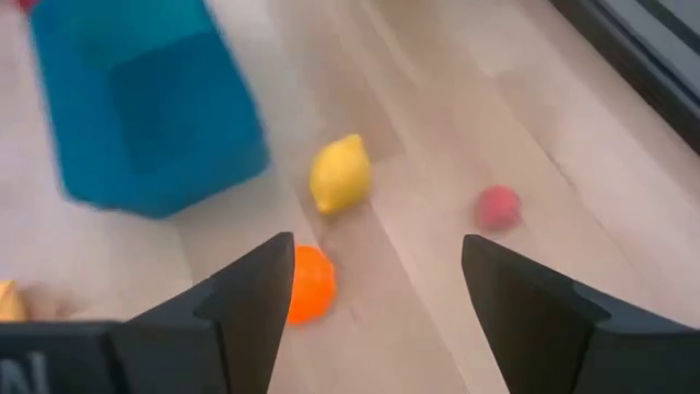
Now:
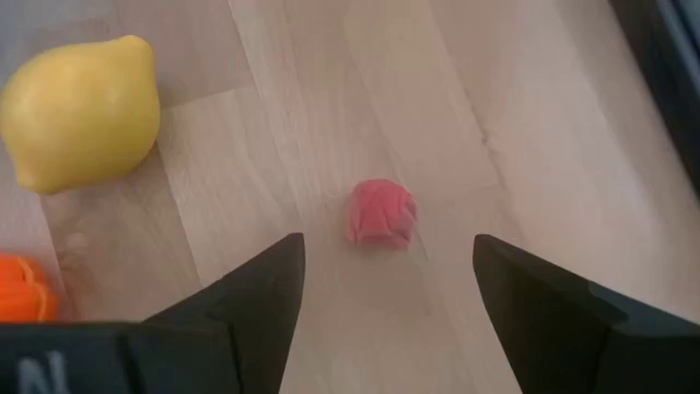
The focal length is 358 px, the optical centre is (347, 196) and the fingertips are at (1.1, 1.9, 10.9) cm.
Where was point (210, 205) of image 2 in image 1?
[397, 216]
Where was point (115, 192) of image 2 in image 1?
[345, 216]
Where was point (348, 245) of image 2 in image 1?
[480, 230]
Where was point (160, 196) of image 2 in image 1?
[369, 215]
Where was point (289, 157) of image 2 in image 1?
[433, 185]
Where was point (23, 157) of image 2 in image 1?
[321, 195]
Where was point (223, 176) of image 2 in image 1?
[400, 199]
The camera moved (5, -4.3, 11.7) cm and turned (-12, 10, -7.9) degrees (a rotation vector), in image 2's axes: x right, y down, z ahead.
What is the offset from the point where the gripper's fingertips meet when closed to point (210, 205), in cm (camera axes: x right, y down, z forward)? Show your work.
Same point in image 1: (397, 216)
Lens distortion: small
With the camera's turn undone = (397, 216) rotated by (12, -10, 7.9) degrees = (336, 143)
Disparity in x = 336 - 210 = 126 px
Pixels from centre = 336 - 347 = -11 px
Depth = (focal length · move right - pixels from centre · move ahead) / disparity = (358 · 5 - (-11) · 11.7) / 126 = (1790 - (-128.7)) / 126 = 1918.7 / 126 = 15.2 cm
Right of the camera = (x - centre x) · depth / focal length = (210 - 347) · 15.2 / 358 = -5.8 cm
Down from the camera = (y - centre y) · depth / focal length = (205 - 196) · 15.2 / 358 = 0.4 cm
From the fingertips = (right, down, depth) - fingertips = (-5.8, 0.4, 15.2) - (1.1, 1.9, 10.9) = (-6.9, -1.5, 4.3) cm
Between the fingers? no
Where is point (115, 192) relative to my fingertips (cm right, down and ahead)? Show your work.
Same point in image 1: (345, 216)
Lens distortion: small
With the camera's turn undone = (345, 216) rotated by (12, -10, 7.9) degrees = (284, 135)
Disparity in x = 284 - 115 = 169 px
Pixels from centre = 284 - 347 = -63 px
Depth = (focal length · move right - pixels from centre · move ahead) / disparity = (358 · 5 - (-63) · 11.7) / 169 = (1790 - (-737.1)) / 169 = 2527.1 / 169 = 15.0 cm
Right of the camera = (x - centre x) · depth / focal length = (115 - 347) · 15.0 / 358 = -9.7 cm
Down from the camera = (y - centre y) · depth / focal length = (192 - 196) · 15.0 / 358 = -0.2 cm
From the fingertips = (right, down, depth) - fingertips = (-9.7, -0.2, 15.0) - (1.1, 1.9, 10.9) = (-10.8, -2.1, 4.1) cm
Between the fingers? no
